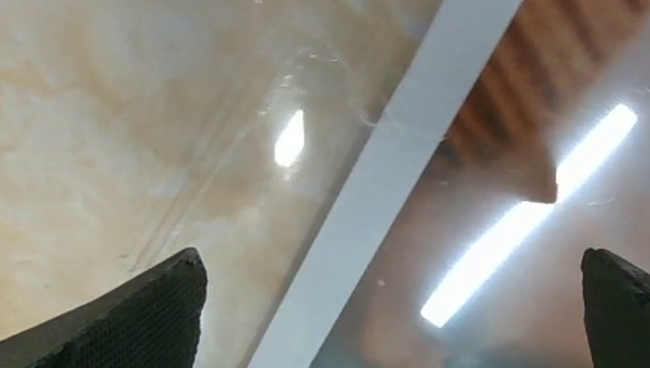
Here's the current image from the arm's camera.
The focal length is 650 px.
the point at <431, 30> depth (from camera): 15 cm
measured depth of the point at <383, 69>: 15 cm
the point at <421, 292> z-depth: 18 cm
the point at <383, 69>–the point at <313, 340> distance: 8 cm
depth order the point at <541, 29> vs the point at <128, 200> - farther: the point at <128, 200>
depth to the point at <489, 169>: 16 cm
